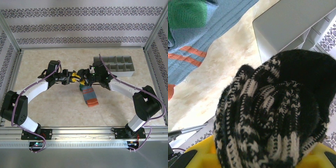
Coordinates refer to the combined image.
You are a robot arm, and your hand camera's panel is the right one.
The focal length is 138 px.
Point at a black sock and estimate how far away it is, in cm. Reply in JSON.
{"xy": [275, 119], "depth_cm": 6.1}
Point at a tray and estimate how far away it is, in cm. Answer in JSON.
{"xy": [289, 24], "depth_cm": 24.4}
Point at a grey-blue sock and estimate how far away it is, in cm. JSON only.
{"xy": [187, 35], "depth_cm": 16.4}
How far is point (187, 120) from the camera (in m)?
0.48
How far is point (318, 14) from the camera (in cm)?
24.2
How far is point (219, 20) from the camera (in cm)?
18.9
